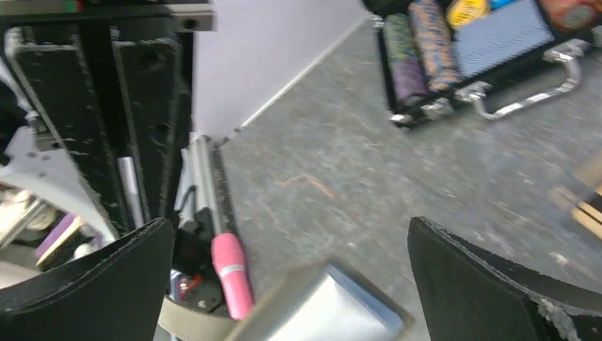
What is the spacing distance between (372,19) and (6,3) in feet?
2.150

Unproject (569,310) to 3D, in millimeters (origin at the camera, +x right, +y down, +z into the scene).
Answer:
(44, 23, 66)

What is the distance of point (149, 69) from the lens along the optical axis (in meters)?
0.146

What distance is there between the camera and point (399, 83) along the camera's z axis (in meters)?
0.528

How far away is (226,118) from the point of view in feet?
2.858

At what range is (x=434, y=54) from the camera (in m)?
0.511

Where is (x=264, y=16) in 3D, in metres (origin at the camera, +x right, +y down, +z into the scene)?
(-0.068, -0.284, 0.749)

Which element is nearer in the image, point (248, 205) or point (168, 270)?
point (168, 270)

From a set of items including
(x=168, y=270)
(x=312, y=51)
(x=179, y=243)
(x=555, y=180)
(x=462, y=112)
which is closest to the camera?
(x=168, y=270)

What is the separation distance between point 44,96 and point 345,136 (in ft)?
1.612

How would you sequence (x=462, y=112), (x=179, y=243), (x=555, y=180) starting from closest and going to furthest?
(x=555, y=180) < (x=462, y=112) < (x=179, y=243)

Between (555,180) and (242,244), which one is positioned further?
(242,244)

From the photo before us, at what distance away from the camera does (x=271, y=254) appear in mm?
575

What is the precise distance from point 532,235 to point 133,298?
380mm

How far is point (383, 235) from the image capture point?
0.480m

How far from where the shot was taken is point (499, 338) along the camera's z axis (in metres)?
0.084

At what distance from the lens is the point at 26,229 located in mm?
1336

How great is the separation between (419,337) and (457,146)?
8.69 inches

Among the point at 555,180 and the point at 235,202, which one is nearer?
the point at 555,180

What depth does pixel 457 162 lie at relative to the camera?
1.539 ft

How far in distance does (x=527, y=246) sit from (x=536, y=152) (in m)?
0.103

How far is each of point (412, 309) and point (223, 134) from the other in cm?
59.4

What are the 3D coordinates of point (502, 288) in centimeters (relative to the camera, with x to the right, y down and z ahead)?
(4.2, 2.4, 8.3)
